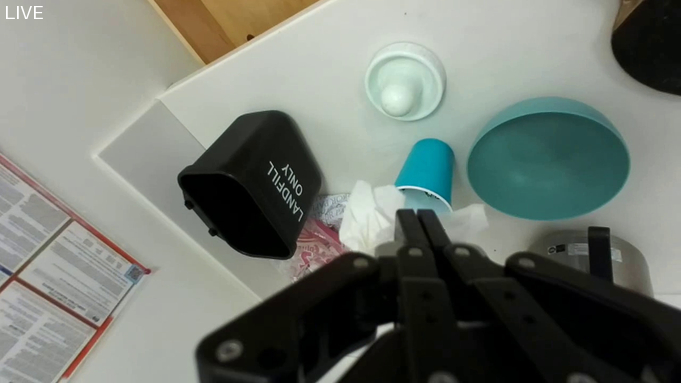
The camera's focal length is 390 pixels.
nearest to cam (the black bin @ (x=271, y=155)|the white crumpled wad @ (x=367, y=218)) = The white crumpled wad.
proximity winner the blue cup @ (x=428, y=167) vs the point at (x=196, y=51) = The blue cup @ (x=428, y=167).
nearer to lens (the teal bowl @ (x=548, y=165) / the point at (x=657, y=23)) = The point at (x=657, y=23).
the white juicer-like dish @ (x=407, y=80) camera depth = 465 millimetres.
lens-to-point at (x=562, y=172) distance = 508 millimetres.
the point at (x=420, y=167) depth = 499 millimetres.
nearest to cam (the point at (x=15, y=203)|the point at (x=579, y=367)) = The point at (x=579, y=367).
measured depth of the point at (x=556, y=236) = 575 millimetres.
